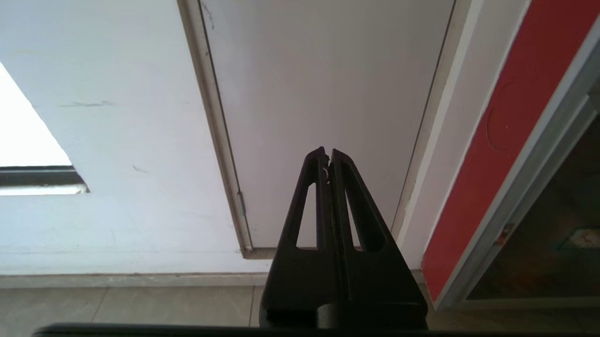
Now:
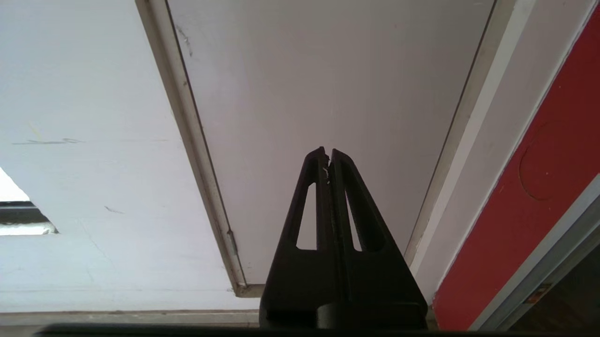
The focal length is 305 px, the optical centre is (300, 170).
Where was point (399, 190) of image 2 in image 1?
[388, 153]
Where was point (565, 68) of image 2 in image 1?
[518, 38]
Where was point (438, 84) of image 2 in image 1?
[417, 54]
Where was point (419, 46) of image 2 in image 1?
[400, 21]
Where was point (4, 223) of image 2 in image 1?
[42, 185]
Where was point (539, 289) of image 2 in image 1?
[505, 231]
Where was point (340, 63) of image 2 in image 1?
[335, 36]
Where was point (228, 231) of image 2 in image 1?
[238, 192]
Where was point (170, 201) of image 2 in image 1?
[189, 161]
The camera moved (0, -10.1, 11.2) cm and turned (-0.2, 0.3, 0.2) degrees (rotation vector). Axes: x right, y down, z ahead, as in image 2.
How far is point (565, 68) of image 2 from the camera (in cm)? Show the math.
In image 1: (518, 38)
Lens distortion: small
Without the rotation = (518, 38) rotated by (0.2, -0.3, -0.2) degrees = (515, 36)
Shift in x = 515 - 565 = -50 px
Pixels from centre = 515 - 300 = 215 px
Depth = (focal length · move right - pixels from centre · move ahead) / shift = (305 · 0 - 215 · 11.2) / (-50) = (0 - 2408) / (-50) = -2408 / (-50) = 48.2 cm
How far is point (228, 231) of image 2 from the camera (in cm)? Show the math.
In image 1: (238, 192)
Lens distortion: small
Without the rotation = (238, 192) rotated by (0.2, -0.3, -0.2) degrees = (236, 191)
Shift in y = 191 - 231 = -40 px
Pixels from centre = 191 - 170 = 21 px
Depth = (focal length · move down - pixels from centre · move ahead) / shift = (305 · (-10.1) - 21 · 11.2) / (-40) = (-3080.5 - 235.2) / (-40) = -3315.7 / (-40) = 82.9 cm
